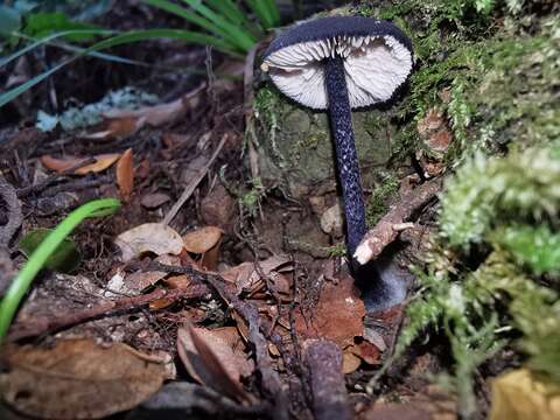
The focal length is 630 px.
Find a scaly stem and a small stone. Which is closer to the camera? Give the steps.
Scaly stem: pixel (345, 152), depth: about 18.3 cm
Small stone: pixel (218, 209), depth: about 22.2 cm
Depths: 18.3 < 22.2
Answer: scaly stem
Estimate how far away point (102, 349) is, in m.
0.14
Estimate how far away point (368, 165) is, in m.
0.20
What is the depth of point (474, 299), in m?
0.15
